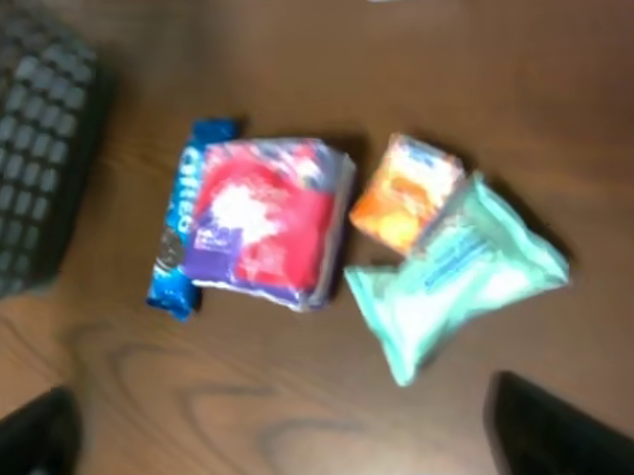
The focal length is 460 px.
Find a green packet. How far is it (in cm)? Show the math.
Location: (481, 265)
Endpoints: (369, 325), (524, 226)
Span in pixels = √((524 - 369)² + (325 - 226)²) = 184 px
True span ≈ 11.5 cm
Distance from the camera = focal length × true span / span in pixels = 460 × 11.5 / 184 = 28.8 cm
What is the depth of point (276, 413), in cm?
37.1
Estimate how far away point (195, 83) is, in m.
0.522
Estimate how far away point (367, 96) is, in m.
0.389
